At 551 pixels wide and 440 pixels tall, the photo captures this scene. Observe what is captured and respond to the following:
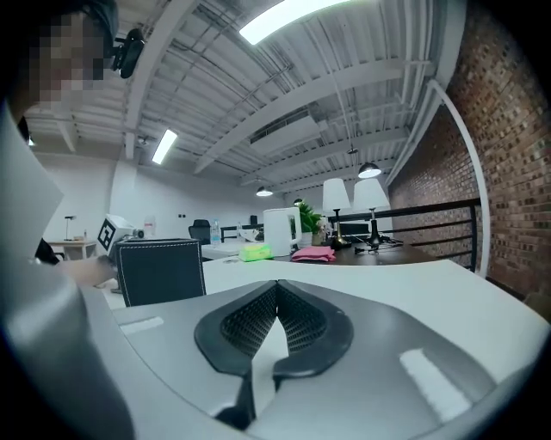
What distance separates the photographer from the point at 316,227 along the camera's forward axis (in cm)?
84.0

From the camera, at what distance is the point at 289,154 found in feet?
12.46

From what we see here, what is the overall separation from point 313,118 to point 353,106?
2.851ft

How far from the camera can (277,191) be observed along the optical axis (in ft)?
17.40

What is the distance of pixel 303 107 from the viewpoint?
6.668 ft

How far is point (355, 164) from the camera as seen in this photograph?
4233 mm

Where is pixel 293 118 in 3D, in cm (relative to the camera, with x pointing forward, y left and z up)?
(212.9, -31.3, 192.6)

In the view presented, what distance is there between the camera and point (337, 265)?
37.6 centimetres

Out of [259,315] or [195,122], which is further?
[195,122]

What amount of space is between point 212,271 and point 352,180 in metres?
5.87

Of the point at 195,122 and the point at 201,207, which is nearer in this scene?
the point at 195,122

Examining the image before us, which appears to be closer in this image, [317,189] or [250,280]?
[250,280]

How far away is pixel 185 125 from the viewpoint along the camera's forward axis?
2060 millimetres

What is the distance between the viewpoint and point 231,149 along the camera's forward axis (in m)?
3.17

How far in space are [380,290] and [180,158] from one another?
4.55m

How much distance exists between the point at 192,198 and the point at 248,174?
215.1 centimetres

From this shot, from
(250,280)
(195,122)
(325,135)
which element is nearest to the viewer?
(250,280)

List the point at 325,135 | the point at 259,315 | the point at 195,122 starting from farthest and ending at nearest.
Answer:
1. the point at 325,135
2. the point at 195,122
3. the point at 259,315

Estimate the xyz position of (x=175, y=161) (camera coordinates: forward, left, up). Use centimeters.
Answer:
(299.0, 289.8, 161.0)

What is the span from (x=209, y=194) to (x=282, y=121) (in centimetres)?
302.6

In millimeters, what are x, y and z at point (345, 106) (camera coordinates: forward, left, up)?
(1918, -1355, 2199)

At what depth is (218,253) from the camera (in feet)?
2.73

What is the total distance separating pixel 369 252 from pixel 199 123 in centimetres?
334.1
